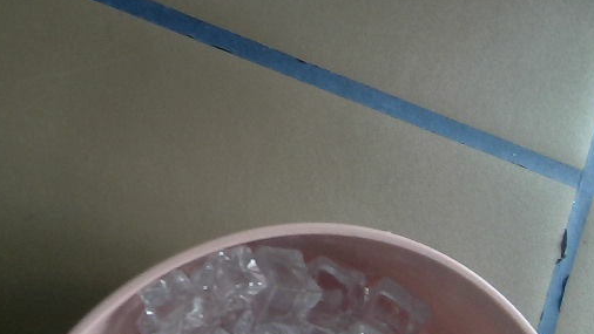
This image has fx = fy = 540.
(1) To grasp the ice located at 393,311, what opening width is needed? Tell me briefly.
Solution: 1.9 cm
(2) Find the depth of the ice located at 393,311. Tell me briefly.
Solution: Estimated at 22.4 cm.
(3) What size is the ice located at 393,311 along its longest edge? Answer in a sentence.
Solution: My estimate is 2.6 cm.
